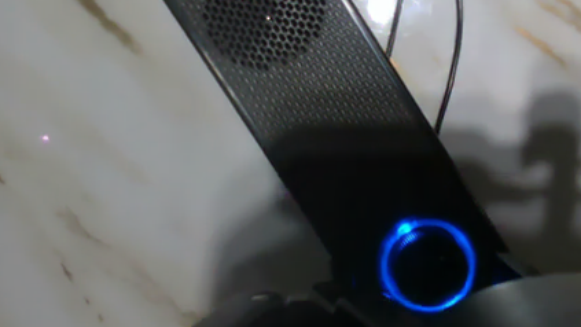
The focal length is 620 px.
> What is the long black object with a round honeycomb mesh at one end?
It looks like a speaker, probably a small soundbar.
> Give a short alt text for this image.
Black speaker on marble-patterned surface
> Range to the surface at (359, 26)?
226 millimetres
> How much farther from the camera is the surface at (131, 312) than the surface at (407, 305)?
79 millimetres
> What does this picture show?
A long black device with a round mesh grille and a glowing blue ring lies on a pale marble-patterned surface, with shadows falling across it and a dark cable nearby.
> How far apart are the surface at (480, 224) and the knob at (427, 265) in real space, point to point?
25 millimetres
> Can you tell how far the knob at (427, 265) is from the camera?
234 millimetres
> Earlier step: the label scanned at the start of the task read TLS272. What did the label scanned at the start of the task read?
The label read TLS272.
